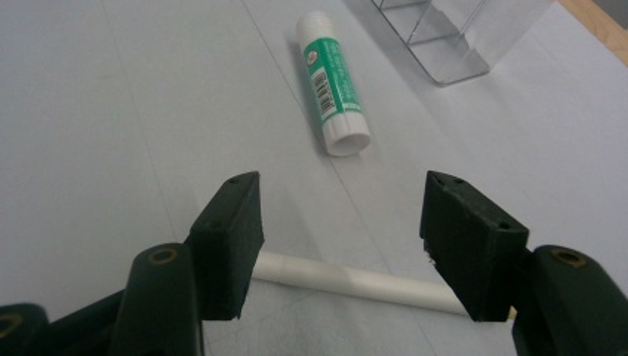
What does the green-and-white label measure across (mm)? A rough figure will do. 23 mm
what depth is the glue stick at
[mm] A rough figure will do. 174 mm
